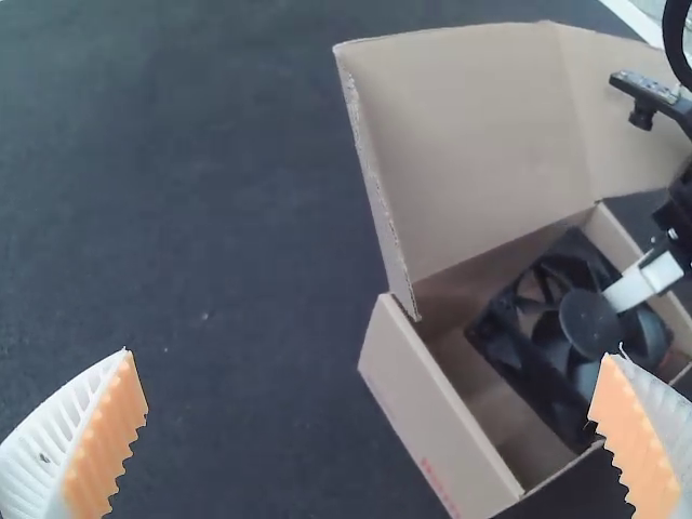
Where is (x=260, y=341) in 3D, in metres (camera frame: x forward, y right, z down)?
(0.375, -0.072, 0.045)

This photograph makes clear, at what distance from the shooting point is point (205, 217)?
1.399 feet

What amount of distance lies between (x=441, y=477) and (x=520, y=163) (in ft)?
0.602

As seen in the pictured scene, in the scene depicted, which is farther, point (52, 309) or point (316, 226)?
point (316, 226)

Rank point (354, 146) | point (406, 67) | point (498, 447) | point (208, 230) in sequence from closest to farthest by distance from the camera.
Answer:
point (406, 67) < point (498, 447) < point (208, 230) < point (354, 146)

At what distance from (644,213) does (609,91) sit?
0.221m

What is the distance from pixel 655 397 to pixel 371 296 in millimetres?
310

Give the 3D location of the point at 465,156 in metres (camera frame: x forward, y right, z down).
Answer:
(0.312, 0.049, -0.061)

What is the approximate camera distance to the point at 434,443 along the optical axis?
0.311m

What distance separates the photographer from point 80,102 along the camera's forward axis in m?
0.483

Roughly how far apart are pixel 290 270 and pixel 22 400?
214 mm

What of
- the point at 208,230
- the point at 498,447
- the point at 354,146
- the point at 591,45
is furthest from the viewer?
the point at 354,146

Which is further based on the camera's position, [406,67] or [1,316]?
[1,316]

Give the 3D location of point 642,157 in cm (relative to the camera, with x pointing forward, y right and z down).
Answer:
(33.9, 17.2, -7.2)

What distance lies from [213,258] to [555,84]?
0.257 m

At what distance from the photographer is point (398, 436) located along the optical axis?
353 mm

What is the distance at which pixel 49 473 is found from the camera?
0.273ft

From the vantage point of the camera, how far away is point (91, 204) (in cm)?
41.5

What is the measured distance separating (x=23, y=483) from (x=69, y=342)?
30.3cm

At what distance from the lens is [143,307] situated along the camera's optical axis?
1.225 feet

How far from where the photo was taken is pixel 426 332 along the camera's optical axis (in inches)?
15.29

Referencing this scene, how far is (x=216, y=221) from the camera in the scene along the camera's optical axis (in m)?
0.425
